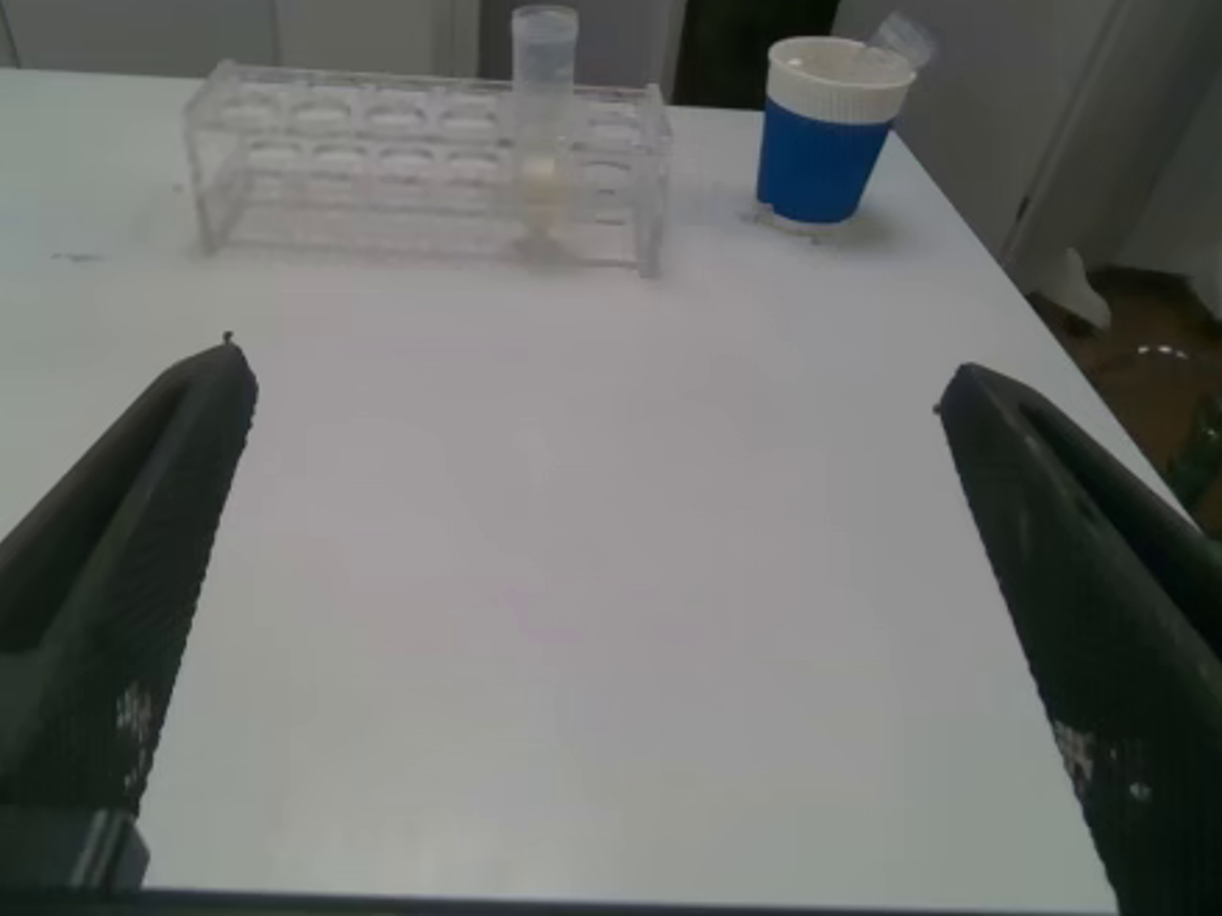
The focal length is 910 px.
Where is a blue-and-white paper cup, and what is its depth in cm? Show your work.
Pixel: (836, 93)
Opposite edges: (827, 223), (844, 40)
Apparent span = √((844 - 827)² + (223 - 40)²) = 184 px
Real span ≈ 10.2 cm
Distance = focal length × real span / apparent span = 910 × 10.2 / 184 = 50.4 cm
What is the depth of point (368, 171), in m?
0.460
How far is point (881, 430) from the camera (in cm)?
38.8
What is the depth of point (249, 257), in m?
0.469
